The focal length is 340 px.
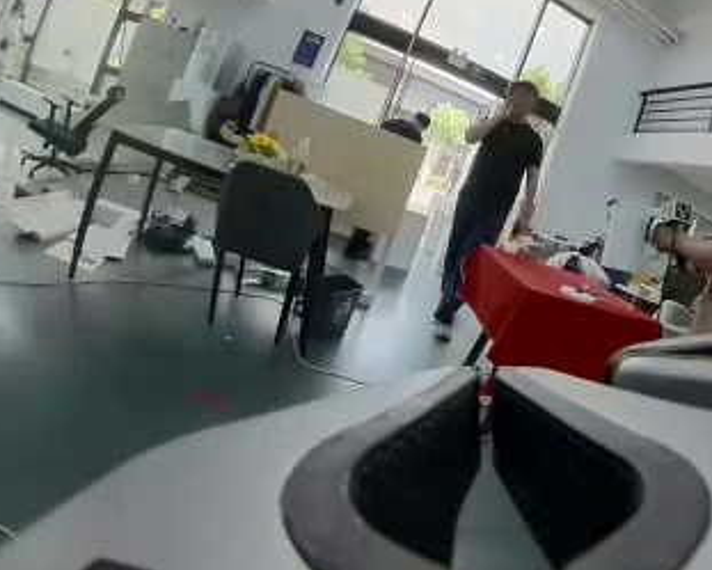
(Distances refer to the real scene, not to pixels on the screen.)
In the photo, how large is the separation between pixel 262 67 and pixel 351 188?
2869 mm

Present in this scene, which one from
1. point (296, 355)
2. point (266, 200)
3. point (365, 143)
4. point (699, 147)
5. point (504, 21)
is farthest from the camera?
point (504, 21)

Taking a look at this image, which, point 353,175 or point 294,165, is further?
point 353,175

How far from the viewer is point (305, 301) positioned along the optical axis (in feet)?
5.563

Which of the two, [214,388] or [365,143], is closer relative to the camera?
[214,388]

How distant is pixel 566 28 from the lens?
367.4 cm

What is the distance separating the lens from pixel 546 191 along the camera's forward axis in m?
4.333

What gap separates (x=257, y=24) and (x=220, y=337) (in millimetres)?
4148

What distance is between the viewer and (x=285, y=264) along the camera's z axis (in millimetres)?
1559

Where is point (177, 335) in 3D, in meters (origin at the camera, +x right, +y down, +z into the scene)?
(-0.795, 0.241, 1.621)

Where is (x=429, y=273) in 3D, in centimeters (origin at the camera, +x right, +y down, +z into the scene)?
(75.7, -10.7, 365.5)

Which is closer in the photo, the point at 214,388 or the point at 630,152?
the point at 214,388

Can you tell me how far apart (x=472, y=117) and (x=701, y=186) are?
418.8 cm

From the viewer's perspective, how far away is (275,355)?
172.6 cm

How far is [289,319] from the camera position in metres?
2.048

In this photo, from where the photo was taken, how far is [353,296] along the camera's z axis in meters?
1.928

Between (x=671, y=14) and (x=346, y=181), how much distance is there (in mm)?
6076

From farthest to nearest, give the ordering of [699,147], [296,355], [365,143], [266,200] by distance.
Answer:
[699,147] → [365,143] → [296,355] → [266,200]

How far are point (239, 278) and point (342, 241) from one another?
177.9cm

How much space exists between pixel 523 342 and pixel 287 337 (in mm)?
1172

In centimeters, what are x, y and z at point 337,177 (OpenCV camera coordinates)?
(-13.3, -65.1, 212.9)

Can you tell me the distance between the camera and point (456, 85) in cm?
424.2

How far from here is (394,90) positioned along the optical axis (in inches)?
167.84
